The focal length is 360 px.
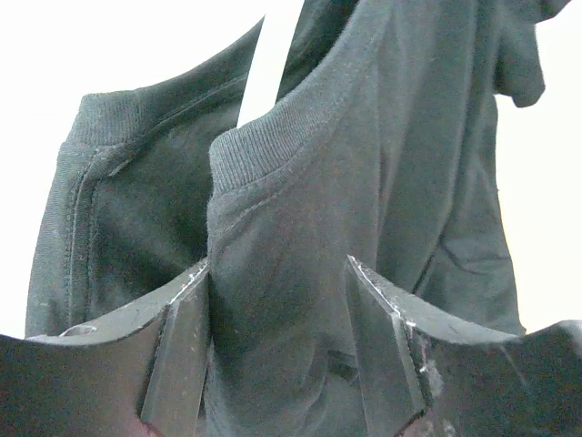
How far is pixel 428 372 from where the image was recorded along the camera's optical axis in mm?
64

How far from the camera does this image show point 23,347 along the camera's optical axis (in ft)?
0.139

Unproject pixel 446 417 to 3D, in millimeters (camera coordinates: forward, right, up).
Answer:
(62, 28, -34)

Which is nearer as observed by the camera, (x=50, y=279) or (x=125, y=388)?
(x=125, y=388)

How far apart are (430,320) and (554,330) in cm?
4.4

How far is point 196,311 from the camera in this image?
11.4cm

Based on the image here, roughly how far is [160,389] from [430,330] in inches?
2.42

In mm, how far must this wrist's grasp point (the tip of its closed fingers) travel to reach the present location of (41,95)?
379

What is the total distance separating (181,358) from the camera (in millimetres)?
98

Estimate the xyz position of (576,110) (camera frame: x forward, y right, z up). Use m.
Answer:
(0.434, 0.357, 0.137)

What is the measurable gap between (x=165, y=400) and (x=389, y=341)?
2.20 inches

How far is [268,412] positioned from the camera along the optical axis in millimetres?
157

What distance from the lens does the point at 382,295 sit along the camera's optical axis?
99 millimetres

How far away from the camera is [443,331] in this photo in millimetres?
72

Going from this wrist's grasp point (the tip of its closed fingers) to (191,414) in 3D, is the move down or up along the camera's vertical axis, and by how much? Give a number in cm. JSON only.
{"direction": "down", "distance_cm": 4.1}

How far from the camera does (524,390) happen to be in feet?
0.142

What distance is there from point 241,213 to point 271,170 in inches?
0.71

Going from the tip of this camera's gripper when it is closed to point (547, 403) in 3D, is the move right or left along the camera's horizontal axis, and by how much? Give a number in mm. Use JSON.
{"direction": "right", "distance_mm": 31}

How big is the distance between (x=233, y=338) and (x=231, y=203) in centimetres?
5.4

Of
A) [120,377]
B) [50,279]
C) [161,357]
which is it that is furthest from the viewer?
[50,279]

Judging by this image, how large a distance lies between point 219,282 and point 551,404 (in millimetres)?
107

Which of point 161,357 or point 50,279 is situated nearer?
point 161,357

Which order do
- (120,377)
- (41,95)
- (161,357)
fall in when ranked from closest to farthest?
(120,377)
(161,357)
(41,95)

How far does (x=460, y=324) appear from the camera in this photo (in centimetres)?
7.8

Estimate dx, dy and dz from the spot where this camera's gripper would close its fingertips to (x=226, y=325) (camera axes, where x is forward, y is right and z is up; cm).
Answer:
(-1.3, -2.0, -2.1)

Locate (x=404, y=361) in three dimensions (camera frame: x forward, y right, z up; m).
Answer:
(0.076, 0.025, -0.030)

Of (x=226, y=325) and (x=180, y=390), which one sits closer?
(x=180, y=390)
